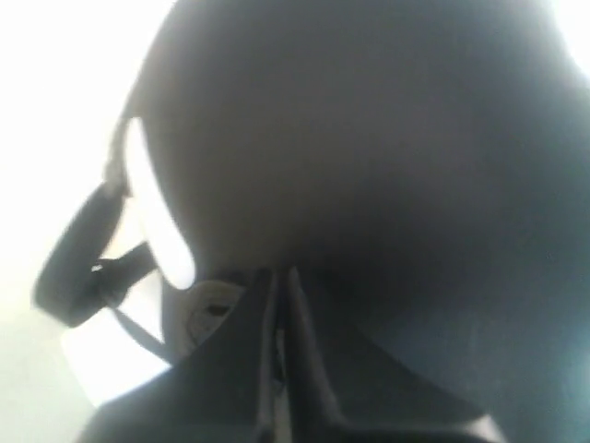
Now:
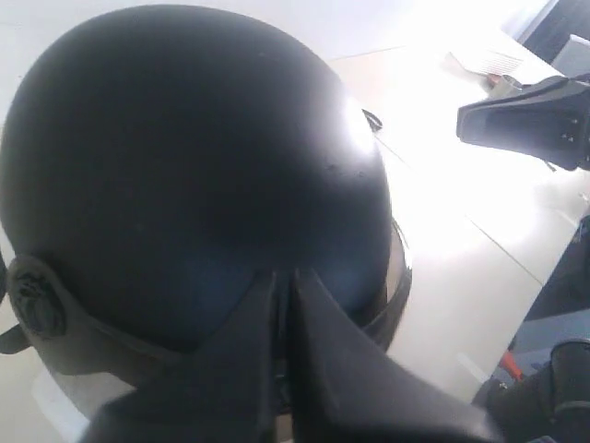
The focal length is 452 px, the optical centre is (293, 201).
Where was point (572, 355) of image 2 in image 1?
out of view
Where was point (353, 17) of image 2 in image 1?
out of view
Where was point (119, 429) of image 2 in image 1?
on the gripper
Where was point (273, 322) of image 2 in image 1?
on the gripper
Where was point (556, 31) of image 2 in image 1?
out of view
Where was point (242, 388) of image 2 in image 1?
on the gripper
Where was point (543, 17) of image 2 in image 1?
out of view
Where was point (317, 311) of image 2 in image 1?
on the gripper
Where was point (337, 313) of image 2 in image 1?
on the gripper
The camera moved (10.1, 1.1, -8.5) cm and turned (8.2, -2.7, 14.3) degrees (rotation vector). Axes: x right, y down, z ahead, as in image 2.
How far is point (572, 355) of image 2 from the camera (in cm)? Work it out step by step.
In image 1: out of view, so can't triangulate
Depth by eye ~ 55.1 cm
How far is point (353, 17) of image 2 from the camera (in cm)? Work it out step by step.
In image 1: out of view, so can't triangulate
Depth by eye ~ 107.3 cm
